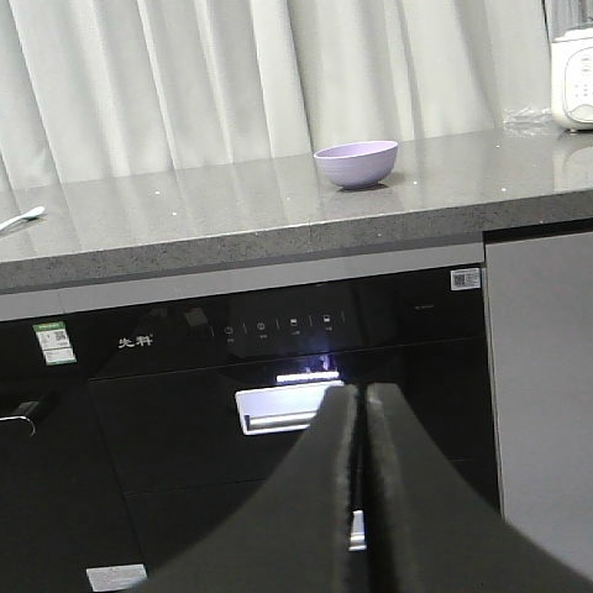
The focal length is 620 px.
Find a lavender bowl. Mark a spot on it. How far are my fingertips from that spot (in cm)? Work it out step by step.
Where the fingertips would meet: at (365, 432), depth ≈ 12.0 cm
Lavender bowl: at (355, 166), depth ≈ 92.1 cm
Forward = object depth − fingertip depth = 92.1 − 12.0 = 80.1 cm
Right of the fingertips ≈ -1.4 cm
Down from the fingertips ≈ -19.9 cm
Distance = √(forward² + right² + down²) = √(80.1² + (-1.4)² + (-19.9)²) = 82.5 cm
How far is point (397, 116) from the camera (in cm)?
139.8
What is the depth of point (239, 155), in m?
1.426
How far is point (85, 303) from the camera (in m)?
0.868
